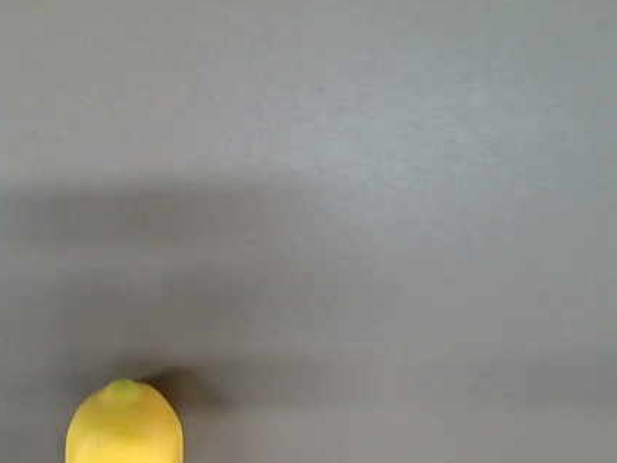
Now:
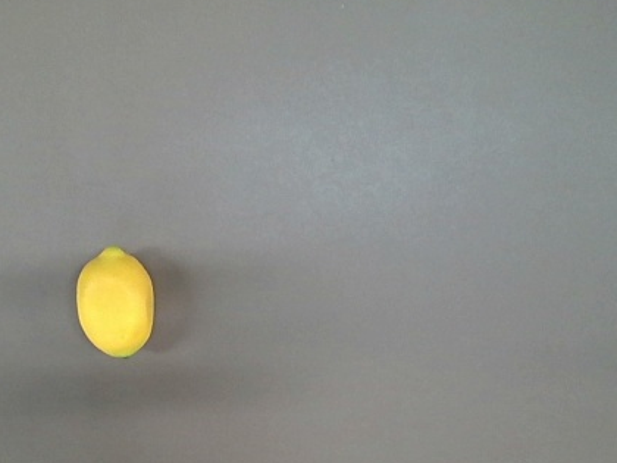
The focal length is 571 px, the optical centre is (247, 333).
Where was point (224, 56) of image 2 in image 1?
[304, 83]
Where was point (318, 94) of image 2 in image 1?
[454, 148]
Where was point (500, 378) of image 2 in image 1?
out of view
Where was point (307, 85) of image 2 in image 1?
[438, 134]
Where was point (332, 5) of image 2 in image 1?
[491, 0]
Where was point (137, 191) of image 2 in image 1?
[160, 289]
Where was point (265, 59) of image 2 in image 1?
[371, 89]
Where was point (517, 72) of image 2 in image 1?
out of view
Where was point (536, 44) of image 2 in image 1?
out of view
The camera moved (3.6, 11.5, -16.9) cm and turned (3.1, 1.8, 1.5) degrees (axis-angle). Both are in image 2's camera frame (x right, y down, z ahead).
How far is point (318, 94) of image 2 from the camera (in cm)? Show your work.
Match in image 1: (454, 148)
Lens distortion: small
Without the rotation = (454, 148) rotated by (-3.1, -1.8, -1.5) degrees = (426, 178)
Disparity in x = 426 - 318 = 108 px
Pixels from centre = 426 - 247 = 179 px
Depth = (focal length * move right - pixels from centre * move ahead) / disparity = (571 * 3.6 - 179 * (-16.9)) / 108 = (2055.6 - (-3025.1)) / 108 = 5080.7 / 108 = 47.0 cm
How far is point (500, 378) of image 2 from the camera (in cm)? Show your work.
Match in image 1: out of view, so can't triangulate
Depth: about 51.1 cm
